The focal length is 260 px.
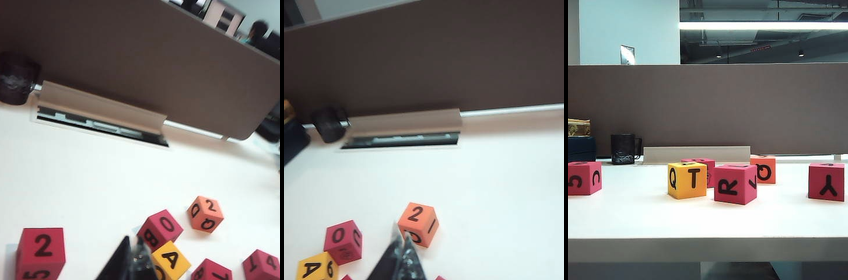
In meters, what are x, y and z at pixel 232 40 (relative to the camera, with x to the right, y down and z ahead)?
(0.272, -0.289, 0.762)

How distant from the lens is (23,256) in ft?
1.068

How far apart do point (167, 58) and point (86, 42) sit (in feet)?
0.737

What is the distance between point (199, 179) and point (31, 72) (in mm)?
501

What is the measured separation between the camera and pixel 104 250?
0.434 metres

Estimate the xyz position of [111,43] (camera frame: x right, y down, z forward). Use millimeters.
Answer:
(-74, -249, 692)

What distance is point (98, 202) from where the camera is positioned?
1.672ft

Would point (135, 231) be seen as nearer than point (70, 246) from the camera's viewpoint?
No

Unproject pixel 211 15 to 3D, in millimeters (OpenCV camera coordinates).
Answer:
(583, -1009, 2122)

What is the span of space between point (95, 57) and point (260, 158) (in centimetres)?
76.7

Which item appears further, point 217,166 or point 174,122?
point 174,122

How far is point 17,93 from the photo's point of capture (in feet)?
2.077

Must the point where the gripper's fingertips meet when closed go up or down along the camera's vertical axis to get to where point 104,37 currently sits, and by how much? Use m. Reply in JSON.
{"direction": "up", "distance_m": 0.297}

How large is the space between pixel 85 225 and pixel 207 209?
0.251 meters

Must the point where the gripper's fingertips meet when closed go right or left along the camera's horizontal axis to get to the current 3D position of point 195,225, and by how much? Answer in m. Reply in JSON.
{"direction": "right", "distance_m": 0.119}

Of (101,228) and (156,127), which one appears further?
(156,127)

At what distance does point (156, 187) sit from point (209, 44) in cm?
43.9

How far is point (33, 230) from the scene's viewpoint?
357mm

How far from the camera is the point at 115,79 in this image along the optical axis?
2.494ft

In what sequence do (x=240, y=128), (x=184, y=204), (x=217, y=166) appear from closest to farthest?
(x=184, y=204), (x=217, y=166), (x=240, y=128)

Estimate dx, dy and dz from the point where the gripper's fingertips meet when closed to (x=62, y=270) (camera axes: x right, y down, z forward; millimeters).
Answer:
(-106, 145, 286)

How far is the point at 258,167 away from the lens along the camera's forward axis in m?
0.975

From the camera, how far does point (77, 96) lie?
0.728m

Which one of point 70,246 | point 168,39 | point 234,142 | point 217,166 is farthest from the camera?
point 234,142

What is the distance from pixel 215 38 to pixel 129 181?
47.6 centimetres

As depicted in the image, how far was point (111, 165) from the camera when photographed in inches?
24.23

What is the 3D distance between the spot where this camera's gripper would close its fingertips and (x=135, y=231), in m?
0.417
